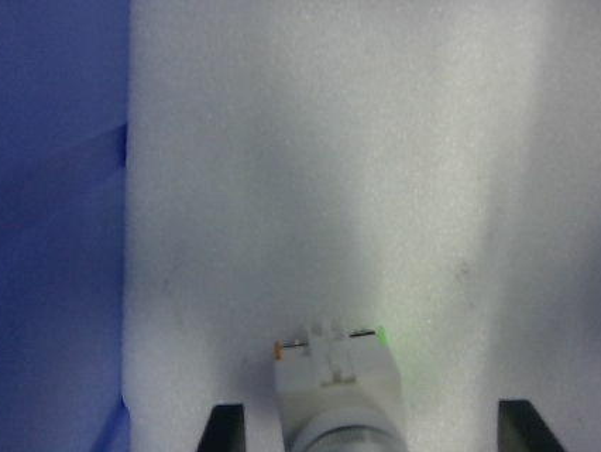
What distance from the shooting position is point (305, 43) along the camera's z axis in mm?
194

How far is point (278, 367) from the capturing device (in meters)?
0.205

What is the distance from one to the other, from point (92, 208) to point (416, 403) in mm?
126

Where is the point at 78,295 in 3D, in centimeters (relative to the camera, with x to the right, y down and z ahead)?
(-6.0, 1.9, 17.9)

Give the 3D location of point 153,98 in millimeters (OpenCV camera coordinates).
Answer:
(-45, -39, 198)

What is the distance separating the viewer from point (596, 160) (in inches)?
8.05

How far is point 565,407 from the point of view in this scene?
0.749ft

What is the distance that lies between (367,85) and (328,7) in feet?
0.085

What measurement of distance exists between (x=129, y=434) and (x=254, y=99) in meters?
0.122

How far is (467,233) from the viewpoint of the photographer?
0.211m

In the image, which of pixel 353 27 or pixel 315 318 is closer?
pixel 353 27

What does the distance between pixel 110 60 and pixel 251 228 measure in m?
0.066

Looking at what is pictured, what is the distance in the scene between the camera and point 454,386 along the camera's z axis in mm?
226

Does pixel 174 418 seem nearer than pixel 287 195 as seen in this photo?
No

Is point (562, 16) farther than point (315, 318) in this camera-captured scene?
No

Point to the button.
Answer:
[342,420]

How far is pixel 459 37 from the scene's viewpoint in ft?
0.636

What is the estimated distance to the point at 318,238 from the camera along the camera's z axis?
211 millimetres
